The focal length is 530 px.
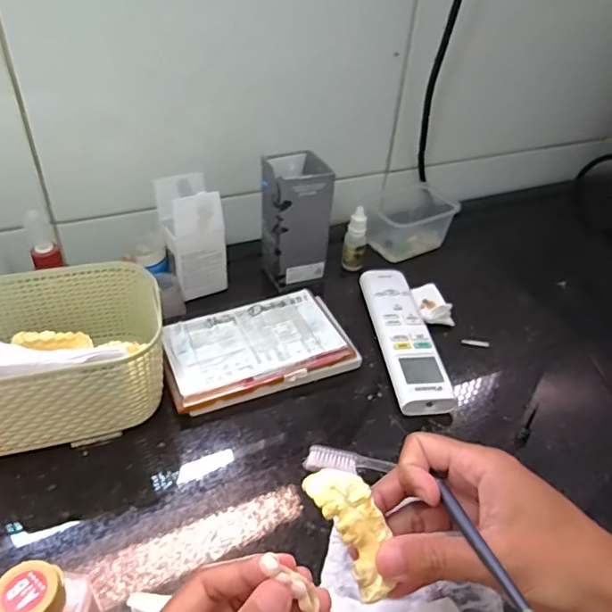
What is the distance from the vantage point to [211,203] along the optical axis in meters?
0.503

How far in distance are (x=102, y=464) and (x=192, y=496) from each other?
0.072 metres

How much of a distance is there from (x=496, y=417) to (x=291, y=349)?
0.578 feet

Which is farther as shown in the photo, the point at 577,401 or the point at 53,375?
the point at 577,401

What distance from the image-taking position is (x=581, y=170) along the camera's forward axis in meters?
0.840

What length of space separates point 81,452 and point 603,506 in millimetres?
375

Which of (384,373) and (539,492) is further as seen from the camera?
(384,373)

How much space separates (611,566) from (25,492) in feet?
1.138

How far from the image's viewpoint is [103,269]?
1.423ft

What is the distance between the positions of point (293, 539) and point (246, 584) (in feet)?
0.316

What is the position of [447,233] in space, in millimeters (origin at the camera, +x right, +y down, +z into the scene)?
(175, -90, 654)

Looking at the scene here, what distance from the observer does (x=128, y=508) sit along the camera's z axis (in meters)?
0.352

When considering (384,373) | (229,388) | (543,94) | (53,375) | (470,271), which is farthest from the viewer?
(543,94)

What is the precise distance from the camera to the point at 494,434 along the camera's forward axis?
41.2cm

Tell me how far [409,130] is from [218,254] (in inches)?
11.49

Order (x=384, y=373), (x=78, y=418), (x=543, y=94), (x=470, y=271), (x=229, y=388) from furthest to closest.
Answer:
(x=543, y=94) → (x=470, y=271) → (x=384, y=373) → (x=229, y=388) → (x=78, y=418)

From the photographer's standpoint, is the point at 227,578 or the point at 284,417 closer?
the point at 227,578

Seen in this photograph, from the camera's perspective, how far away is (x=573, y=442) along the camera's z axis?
41.0 centimetres

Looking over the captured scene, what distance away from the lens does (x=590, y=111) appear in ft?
2.979

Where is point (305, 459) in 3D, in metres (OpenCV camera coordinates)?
(0.000, 0.112, 0.384)

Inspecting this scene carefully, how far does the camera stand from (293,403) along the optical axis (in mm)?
430

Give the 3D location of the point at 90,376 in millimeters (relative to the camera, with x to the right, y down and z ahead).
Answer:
(-142, 47, 347)

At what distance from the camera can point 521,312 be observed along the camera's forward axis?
21.01 inches
